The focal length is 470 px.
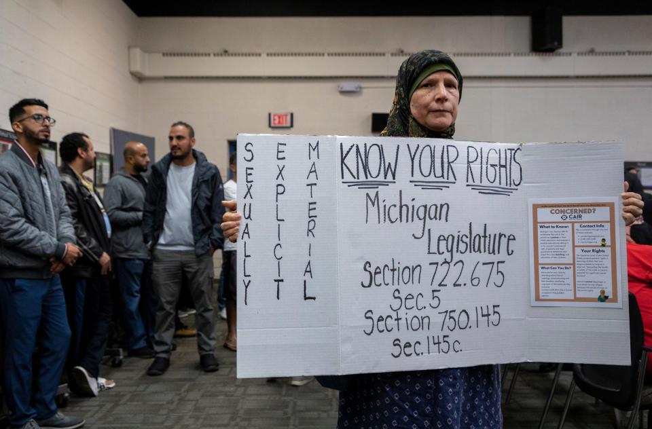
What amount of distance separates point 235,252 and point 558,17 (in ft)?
18.5

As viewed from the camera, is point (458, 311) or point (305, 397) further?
point (305, 397)

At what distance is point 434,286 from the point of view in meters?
1.09

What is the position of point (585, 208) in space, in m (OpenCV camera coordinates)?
(0.61, -0.02, 1.12)

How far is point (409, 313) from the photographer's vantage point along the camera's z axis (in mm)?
1081

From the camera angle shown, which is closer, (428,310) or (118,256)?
(428,310)

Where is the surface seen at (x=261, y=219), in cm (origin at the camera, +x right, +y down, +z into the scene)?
(-14, 1, 103)

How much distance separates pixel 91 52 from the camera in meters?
5.34

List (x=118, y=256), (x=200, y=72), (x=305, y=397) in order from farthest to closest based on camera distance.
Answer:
(x=200, y=72)
(x=118, y=256)
(x=305, y=397)

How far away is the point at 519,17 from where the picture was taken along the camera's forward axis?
686 centimetres

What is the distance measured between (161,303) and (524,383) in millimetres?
2539

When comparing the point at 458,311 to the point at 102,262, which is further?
the point at 102,262

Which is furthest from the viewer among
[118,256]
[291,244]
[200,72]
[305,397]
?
[200,72]

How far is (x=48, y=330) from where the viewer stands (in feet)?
8.06

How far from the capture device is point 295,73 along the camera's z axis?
680 cm

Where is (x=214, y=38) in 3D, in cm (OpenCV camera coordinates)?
(-160, -253, 681)

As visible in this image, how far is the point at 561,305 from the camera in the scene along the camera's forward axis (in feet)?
3.67

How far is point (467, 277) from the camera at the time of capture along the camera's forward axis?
1.12 meters

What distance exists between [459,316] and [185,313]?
4.45 meters

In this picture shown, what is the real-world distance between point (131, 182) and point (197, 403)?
1.88 metres

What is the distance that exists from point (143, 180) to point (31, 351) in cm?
195

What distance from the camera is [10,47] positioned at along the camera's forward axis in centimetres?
376

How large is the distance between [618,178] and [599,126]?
6769 mm
